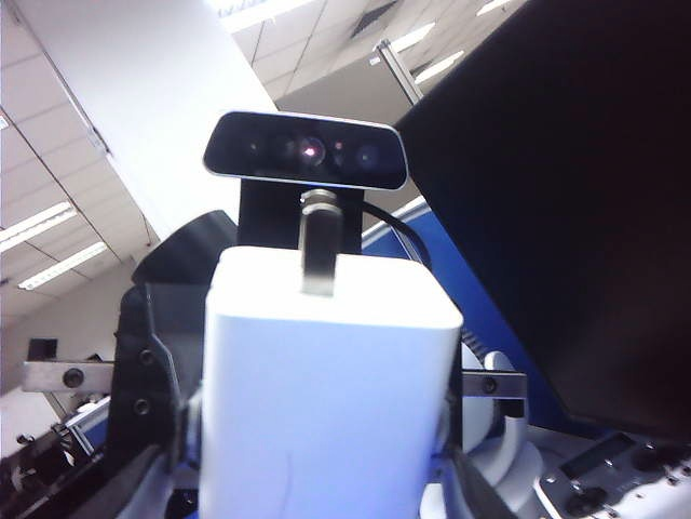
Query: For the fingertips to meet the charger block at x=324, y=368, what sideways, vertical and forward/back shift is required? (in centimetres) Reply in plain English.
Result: Measured from the fingertips in the gripper frame, the charger block at x=324, y=368 lies 0.5 cm to the right, 2.7 cm up and 0.6 cm back.
